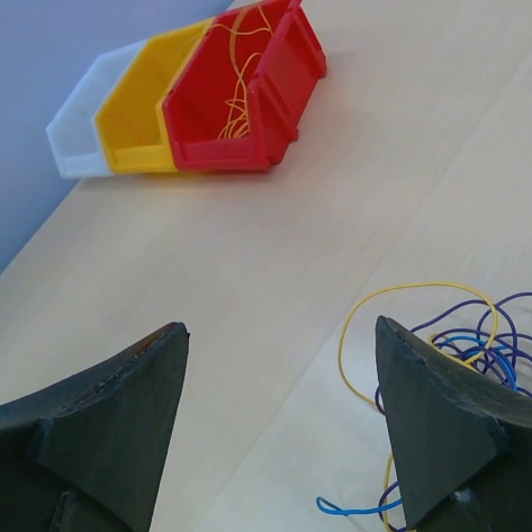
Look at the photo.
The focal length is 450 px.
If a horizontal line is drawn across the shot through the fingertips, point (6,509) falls below it.
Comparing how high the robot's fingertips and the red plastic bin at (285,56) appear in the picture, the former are lower.
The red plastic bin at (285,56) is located 352 millimetres from the end effector's fingertips.
